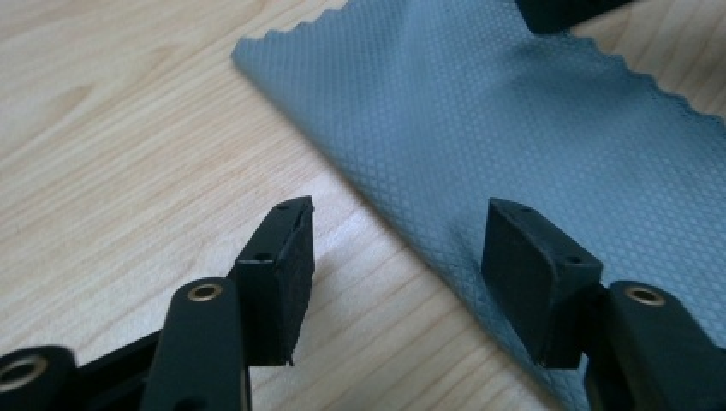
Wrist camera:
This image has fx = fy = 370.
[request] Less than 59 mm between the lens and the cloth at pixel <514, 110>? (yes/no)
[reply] No
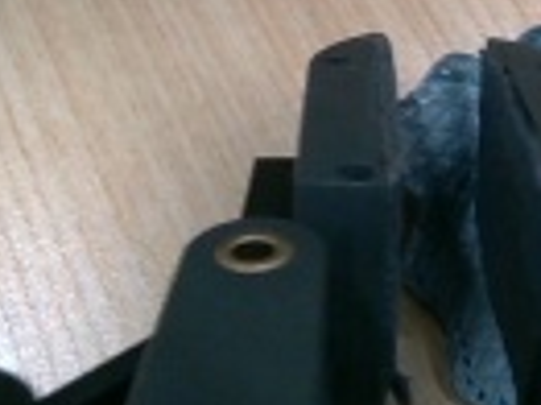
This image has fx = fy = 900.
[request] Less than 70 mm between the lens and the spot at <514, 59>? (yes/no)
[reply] No
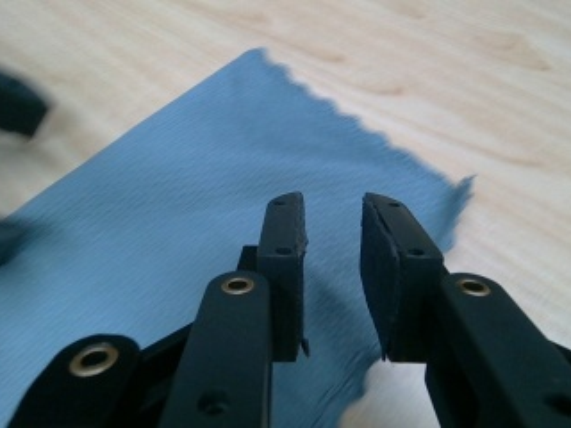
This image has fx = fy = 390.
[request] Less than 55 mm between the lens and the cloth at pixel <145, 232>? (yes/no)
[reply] No
